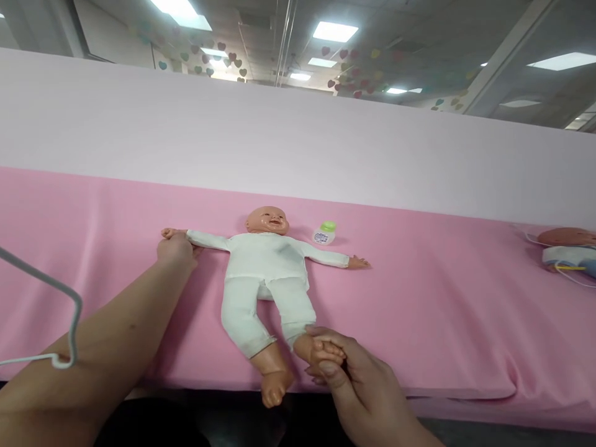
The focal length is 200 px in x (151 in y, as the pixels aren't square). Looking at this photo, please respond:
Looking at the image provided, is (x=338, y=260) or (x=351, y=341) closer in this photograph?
(x=351, y=341)

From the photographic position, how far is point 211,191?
705mm

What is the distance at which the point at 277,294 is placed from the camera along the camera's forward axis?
1.110 ft

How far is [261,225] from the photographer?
0.473 meters

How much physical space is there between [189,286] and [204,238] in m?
0.138

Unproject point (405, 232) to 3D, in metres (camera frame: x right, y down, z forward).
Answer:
(0.408, 0.045, 0.860)

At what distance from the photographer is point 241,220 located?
24.17 inches

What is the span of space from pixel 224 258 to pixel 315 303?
23.1 cm

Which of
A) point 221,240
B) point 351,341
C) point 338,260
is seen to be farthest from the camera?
point 338,260

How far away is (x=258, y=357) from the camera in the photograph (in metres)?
0.263

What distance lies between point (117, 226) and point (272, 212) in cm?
43.7

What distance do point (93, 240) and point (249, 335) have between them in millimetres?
480

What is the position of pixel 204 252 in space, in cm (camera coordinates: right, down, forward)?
(-22.1, 9.2, 43.7)

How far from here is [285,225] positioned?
0.496 metres

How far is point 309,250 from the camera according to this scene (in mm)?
499

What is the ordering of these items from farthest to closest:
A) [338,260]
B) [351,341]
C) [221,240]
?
[338,260] > [221,240] > [351,341]

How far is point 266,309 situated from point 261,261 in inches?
4.53

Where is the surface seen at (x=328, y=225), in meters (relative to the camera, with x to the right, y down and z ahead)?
(0.080, 0.008, 0.562)

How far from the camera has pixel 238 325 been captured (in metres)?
0.284

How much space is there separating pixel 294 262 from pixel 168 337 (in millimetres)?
265

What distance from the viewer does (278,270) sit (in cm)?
38.1

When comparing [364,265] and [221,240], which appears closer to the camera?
[221,240]
